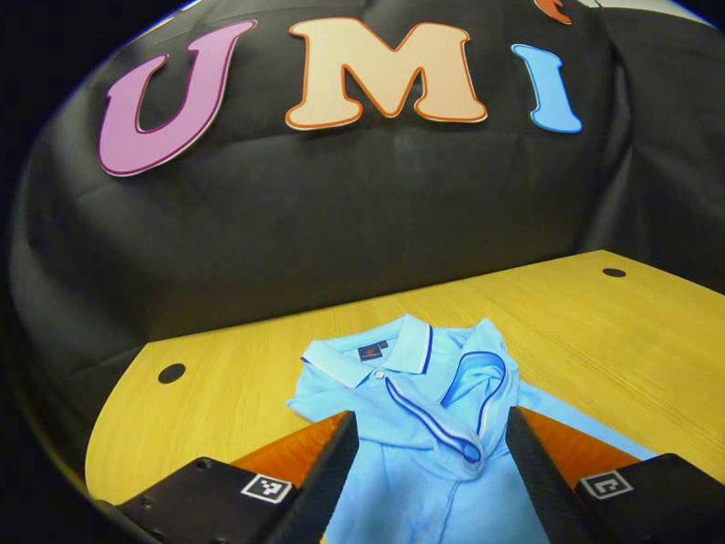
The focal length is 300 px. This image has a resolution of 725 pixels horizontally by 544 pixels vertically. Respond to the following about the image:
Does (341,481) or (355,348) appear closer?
(341,481)

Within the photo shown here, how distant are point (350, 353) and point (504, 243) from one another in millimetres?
361

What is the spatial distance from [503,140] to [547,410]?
48.6 cm

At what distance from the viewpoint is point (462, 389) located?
227 mm

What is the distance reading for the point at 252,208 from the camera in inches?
15.89

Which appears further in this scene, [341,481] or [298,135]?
[298,135]

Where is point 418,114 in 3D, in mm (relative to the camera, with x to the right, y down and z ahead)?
(71, -287, 404)

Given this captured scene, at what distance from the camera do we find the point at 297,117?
1.233ft

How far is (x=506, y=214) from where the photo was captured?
18.73 inches

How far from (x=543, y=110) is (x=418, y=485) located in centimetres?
67.8

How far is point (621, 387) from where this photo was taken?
171 mm

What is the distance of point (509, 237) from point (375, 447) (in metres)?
0.463

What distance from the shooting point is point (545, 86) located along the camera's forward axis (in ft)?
1.331

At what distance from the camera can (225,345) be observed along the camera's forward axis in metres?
0.388

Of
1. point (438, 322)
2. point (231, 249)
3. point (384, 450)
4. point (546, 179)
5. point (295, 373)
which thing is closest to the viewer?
point (384, 450)

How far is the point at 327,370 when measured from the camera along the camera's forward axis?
11.93 inches

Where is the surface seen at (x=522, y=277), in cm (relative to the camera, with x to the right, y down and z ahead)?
(27.0, 0.7, 44.9)

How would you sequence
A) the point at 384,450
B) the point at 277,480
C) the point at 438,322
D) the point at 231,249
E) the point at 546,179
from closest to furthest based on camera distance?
the point at 277,480 < the point at 384,450 < the point at 438,322 < the point at 231,249 < the point at 546,179

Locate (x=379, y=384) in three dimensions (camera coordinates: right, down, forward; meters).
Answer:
(0.013, 0.124, 0.270)

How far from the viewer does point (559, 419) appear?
0.514 feet

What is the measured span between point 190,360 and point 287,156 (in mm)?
352

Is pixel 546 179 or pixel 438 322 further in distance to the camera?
pixel 546 179

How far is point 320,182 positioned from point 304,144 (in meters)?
0.073
